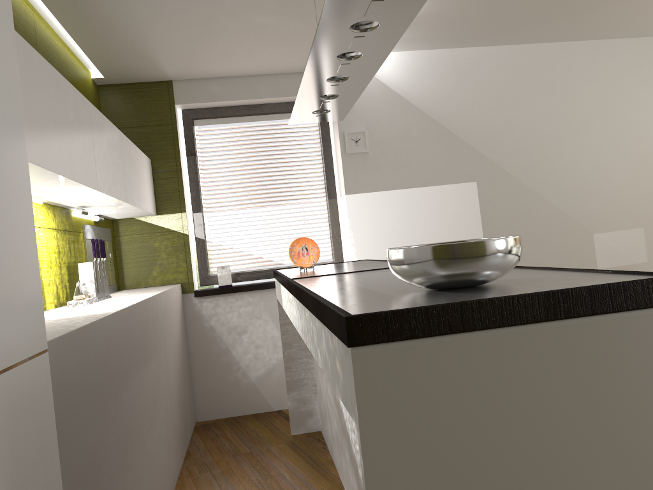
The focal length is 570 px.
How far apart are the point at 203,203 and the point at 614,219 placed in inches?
136

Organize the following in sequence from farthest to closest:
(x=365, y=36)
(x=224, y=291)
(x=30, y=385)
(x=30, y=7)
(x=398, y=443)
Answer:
(x=224, y=291) → (x=30, y=7) → (x=365, y=36) → (x=30, y=385) → (x=398, y=443)

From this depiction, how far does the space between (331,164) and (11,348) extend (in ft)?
12.0

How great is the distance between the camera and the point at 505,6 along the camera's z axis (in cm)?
386

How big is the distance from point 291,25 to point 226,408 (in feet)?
9.37

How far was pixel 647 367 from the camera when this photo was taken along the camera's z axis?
1.04 metres

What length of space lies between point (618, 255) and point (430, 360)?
4443mm

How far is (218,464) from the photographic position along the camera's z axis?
136 inches

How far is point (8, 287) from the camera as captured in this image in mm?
1276

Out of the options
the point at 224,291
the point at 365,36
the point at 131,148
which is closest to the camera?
the point at 365,36

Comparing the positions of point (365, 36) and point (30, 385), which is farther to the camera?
point (365, 36)

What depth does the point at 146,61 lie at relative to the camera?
394cm

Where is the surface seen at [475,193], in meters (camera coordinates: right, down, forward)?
(1.22, -0.43, 4.62)

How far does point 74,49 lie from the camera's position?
3.70 metres

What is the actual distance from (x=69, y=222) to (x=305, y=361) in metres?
1.74

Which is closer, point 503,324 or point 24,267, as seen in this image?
point 503,324

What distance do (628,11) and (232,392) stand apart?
416 cm

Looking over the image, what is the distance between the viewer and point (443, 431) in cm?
99

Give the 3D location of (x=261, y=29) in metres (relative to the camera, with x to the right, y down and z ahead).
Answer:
(-0.41, -1.37, 3.58)

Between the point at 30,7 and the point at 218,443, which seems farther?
the point at 218,443

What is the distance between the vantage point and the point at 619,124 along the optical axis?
481cm

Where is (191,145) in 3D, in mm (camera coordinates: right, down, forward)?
(-1093, -804, 4584)

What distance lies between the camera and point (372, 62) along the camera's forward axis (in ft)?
7.60
